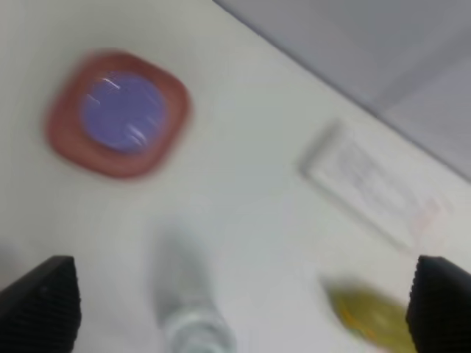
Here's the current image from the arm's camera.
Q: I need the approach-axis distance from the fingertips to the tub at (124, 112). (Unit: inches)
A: Around 13.7 in.
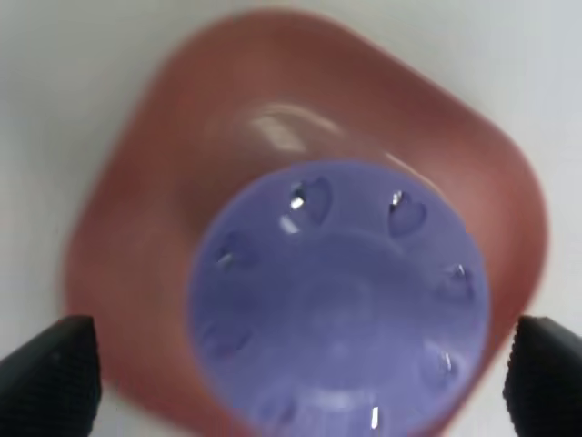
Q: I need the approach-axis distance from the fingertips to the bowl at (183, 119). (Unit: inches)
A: Around 3.3 in.
